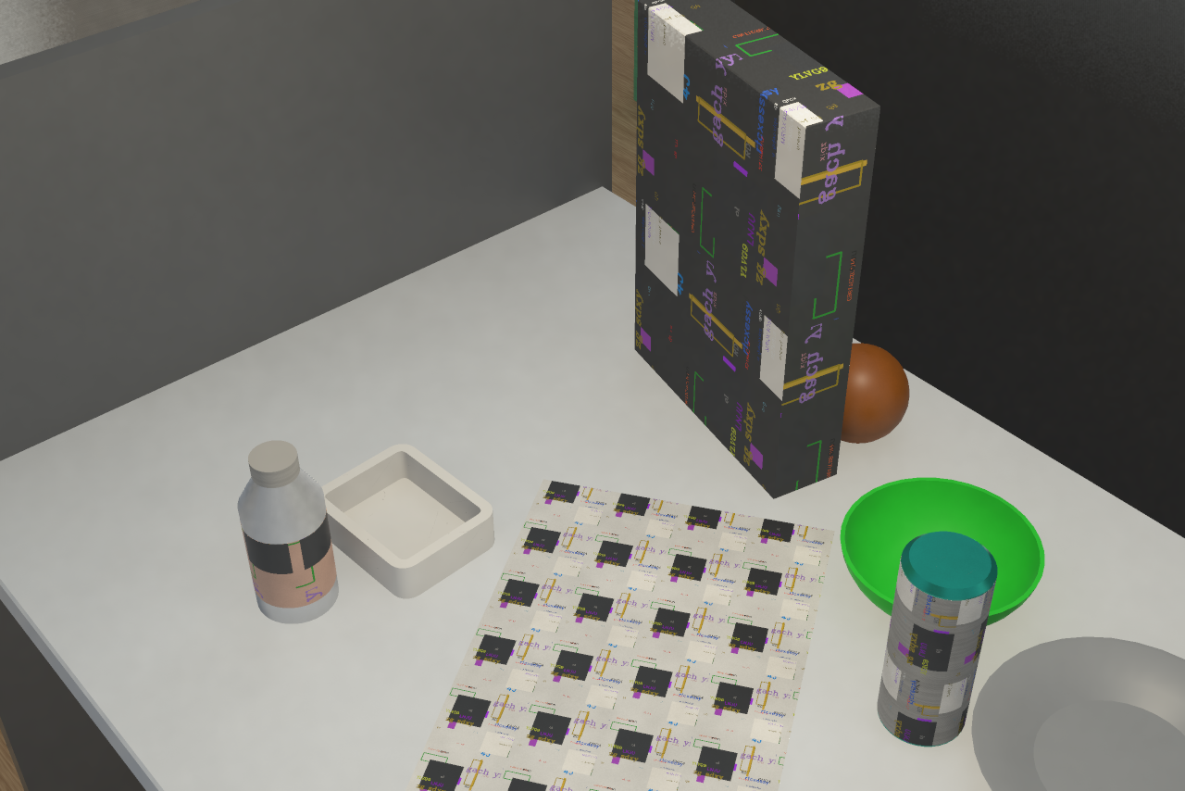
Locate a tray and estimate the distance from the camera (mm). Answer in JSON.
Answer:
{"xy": [406, 520], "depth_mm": 1081}

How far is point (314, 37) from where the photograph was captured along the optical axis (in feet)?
3.74

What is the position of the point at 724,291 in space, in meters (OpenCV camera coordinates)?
(0.091, -0.071, 1.067)

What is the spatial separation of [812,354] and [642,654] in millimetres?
227

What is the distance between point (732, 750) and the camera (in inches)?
36.51

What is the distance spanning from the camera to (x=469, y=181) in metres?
1.31

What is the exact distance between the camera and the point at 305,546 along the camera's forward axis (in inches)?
38.32

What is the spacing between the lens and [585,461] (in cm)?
113.2

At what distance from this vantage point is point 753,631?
3.285 ft

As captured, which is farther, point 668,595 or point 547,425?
point 547,425

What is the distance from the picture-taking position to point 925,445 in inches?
44.97

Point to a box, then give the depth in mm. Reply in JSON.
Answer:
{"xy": [749, 232], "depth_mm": 1010}

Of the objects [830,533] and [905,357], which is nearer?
[830,533]

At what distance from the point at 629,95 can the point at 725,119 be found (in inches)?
73.34

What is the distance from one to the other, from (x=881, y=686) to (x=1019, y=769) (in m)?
0.09

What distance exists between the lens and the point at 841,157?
3.081 feet

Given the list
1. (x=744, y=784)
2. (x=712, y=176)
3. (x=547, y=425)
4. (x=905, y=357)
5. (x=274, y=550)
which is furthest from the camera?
(x=905, y=357)

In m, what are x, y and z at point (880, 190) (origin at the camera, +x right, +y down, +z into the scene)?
(0.262, -0.186, 1.412)

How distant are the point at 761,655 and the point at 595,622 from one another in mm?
109
